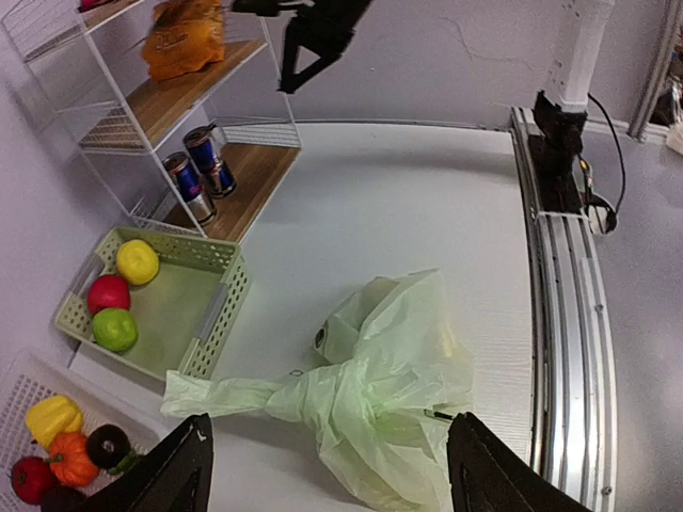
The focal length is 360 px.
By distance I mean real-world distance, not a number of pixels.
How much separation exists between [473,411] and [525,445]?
0.078 metres

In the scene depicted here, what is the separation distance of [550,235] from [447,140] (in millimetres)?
288

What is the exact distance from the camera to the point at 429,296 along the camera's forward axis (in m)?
0.350

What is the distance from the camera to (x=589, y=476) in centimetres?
28.3

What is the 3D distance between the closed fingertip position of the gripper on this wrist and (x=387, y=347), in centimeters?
19.6

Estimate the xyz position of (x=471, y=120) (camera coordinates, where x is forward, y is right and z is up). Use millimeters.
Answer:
(722, 305, 284)

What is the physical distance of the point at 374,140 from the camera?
712 millimetres

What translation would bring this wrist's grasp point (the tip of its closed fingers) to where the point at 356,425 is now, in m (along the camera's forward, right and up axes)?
(0.157, 0.019, -0.078)

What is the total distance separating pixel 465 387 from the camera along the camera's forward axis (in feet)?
1.082

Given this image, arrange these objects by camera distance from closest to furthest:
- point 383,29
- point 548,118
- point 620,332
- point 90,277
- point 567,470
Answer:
point 567,470
point 620,332
point 548,118
point 90,277
point 383,29

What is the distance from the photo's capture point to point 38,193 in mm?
456

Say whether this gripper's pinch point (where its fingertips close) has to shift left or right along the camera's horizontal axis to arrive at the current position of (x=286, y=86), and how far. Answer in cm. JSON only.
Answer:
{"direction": "left", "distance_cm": 5.1}

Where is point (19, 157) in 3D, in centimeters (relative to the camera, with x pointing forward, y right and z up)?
(40.9, -48.7, 14.5)

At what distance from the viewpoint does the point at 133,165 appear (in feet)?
2.165

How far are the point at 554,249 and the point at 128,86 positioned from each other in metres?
0.804

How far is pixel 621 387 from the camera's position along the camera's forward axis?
1.093ft

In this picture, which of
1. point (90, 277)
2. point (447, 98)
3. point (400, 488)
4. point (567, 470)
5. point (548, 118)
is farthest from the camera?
point (447, 98)

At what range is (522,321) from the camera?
43.2 centimetres

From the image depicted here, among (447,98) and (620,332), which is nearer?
(620,332)

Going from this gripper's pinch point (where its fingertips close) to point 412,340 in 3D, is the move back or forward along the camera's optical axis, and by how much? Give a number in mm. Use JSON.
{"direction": "forward", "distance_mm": 210}

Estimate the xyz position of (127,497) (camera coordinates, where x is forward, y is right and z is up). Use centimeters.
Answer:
(5.2, -4.0, -4.9)

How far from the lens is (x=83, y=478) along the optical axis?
0.342 metres

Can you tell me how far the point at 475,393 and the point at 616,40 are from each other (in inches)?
27.41

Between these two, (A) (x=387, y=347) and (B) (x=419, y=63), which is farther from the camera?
(B) (x=419, y=63)

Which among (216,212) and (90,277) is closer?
(90,277)

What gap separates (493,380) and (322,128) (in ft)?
1.987

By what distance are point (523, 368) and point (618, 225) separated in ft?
1.035
